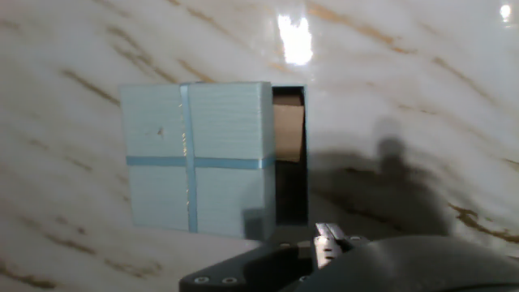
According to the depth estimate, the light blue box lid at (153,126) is 0.360 meters from the camera.
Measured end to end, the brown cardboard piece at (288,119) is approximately 0.055 meters.
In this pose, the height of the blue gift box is 0.104 meters.
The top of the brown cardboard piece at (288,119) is 0.066 meters above the table.
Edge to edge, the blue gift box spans 0.151 meters.
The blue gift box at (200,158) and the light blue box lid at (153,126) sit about 0.058 meters from each other.
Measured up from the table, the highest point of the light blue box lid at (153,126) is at 0.084 meters.
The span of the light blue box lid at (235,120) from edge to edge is 0.076 meters.
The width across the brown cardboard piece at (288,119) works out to 0.027 meters.
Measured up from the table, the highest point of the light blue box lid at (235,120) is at 0.105 meters.
